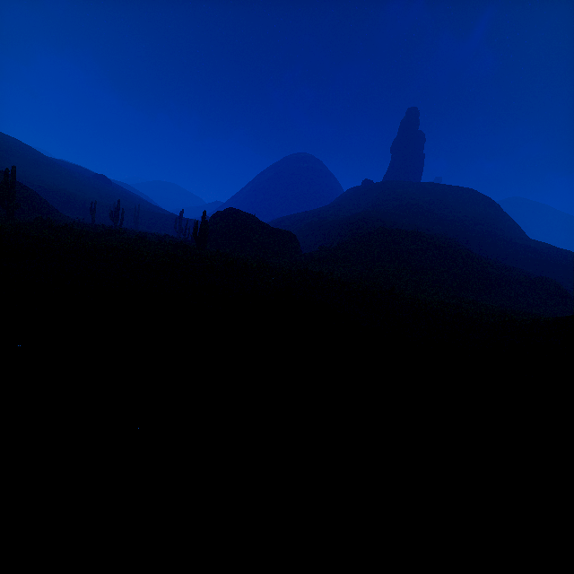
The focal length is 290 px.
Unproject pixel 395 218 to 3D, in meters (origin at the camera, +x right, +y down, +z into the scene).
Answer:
(19.59, -12.33, 51.59)

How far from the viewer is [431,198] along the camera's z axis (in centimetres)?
6338

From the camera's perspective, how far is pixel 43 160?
64.8 metres

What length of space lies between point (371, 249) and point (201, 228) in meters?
18.5

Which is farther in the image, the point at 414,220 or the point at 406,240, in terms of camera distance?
the point at 414,220

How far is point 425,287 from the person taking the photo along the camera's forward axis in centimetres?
2453

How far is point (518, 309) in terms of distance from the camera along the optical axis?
22594 millimetres

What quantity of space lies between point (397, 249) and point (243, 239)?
54.4 feet

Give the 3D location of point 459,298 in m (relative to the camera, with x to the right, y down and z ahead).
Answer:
(13.33, 0.87, 22.16)

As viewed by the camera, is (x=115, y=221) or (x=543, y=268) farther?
(x=543, y=268)

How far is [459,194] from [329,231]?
39528 mm

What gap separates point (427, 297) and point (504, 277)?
19453mm

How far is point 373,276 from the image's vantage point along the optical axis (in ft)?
72.2

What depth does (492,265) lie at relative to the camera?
3362 centimetres

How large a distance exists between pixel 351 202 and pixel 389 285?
2303 inches

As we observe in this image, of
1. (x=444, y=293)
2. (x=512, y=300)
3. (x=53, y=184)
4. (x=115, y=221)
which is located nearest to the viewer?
(x=444, y=293)

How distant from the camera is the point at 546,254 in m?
48.4

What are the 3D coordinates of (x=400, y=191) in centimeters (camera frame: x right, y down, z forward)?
(2720, -2290, 6881)

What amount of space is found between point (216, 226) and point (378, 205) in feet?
138

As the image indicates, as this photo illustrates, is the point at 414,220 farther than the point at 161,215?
No

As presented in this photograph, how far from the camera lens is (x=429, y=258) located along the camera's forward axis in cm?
3119

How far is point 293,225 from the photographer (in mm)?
66688

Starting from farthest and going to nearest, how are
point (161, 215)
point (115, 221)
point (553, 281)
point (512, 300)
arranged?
point (161, 215) > point (115, 221) > point (553, 281) > point (512, 300)
